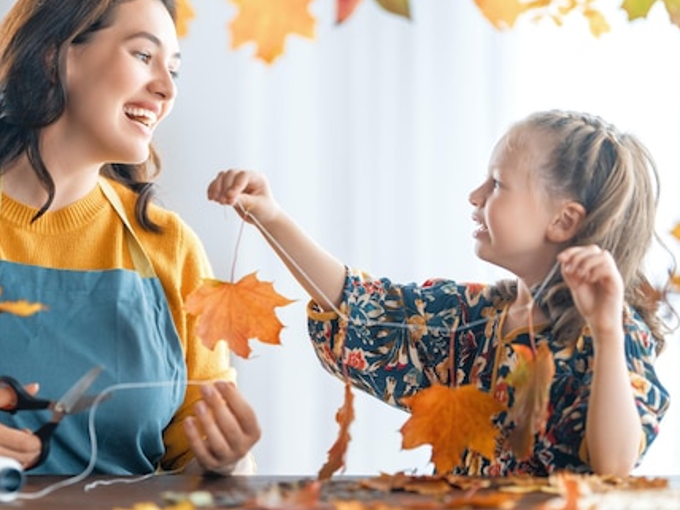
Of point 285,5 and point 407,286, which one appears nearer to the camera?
point 407,286

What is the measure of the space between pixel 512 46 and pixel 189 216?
858 millimetres

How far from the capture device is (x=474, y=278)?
2.89 metres

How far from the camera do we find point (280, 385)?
9.82ft

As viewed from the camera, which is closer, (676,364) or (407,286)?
(407,286)

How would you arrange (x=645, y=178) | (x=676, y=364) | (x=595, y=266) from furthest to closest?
(x=676, y=364), (x=645, y=178), (x=595, y=266)

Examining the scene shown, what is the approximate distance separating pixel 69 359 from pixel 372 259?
1.38 metres

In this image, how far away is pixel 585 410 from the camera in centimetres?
152

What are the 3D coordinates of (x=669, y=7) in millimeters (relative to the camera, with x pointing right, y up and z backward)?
(408, 307, -1573)

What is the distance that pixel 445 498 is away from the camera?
1.21 m

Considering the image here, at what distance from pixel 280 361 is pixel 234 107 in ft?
2.04

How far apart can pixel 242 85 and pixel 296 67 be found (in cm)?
14

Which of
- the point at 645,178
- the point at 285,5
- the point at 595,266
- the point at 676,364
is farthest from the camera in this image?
the point at 676,364

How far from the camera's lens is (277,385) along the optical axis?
9.82 ft

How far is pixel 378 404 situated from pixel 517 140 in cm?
138

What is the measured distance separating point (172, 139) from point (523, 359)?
1.77 metres

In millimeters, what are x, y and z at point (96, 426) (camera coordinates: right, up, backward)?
(-331, -233, -1718)

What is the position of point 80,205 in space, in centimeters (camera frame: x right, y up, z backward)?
(-38, 7, -183)

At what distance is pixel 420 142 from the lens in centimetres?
296

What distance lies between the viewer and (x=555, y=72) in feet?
9.52

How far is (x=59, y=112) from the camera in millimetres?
1819

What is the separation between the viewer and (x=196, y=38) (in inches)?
120

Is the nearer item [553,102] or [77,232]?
[77,232]
